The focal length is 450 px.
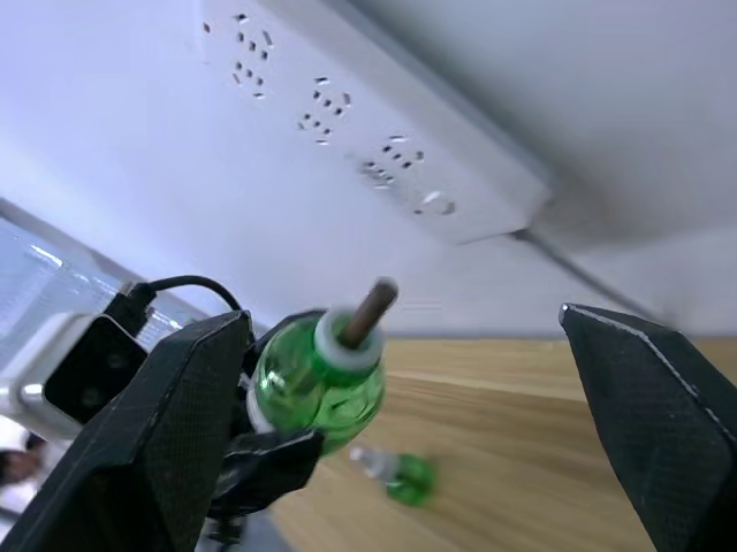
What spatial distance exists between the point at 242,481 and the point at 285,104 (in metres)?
0.183

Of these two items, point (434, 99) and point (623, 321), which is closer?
point (623, 321)

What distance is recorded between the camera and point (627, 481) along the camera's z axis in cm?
7.8

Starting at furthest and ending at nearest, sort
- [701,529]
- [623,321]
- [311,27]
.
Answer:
[311,27] > [623,321] > [701,529]

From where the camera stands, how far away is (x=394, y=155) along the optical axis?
0.742 ft

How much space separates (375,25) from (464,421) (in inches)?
14.89

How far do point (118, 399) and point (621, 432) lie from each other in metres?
0.085

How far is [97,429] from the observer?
0.206 ft

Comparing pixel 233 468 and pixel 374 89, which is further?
pixel 374 89

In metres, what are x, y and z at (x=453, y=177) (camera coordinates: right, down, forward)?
(0.042, -0.047, 0.220)

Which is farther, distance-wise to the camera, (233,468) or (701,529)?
(233,468)

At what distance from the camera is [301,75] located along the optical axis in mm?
215

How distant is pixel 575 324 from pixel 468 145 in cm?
12.7

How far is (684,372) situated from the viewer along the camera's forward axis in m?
0.068

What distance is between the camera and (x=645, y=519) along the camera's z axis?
73mm

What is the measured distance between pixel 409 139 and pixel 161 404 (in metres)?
0.177

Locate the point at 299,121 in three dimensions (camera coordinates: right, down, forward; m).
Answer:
(-0.036, -0.083, 0.245)

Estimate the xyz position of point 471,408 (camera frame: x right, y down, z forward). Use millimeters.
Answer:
(107, 136, 457)

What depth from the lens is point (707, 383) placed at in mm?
66

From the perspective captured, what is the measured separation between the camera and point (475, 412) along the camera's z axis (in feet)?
1.477

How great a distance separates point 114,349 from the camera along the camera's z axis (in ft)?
0.621

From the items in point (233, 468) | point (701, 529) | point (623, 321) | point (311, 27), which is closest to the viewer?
point (701, 529)

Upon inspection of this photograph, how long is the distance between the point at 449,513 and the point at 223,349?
1.297ft
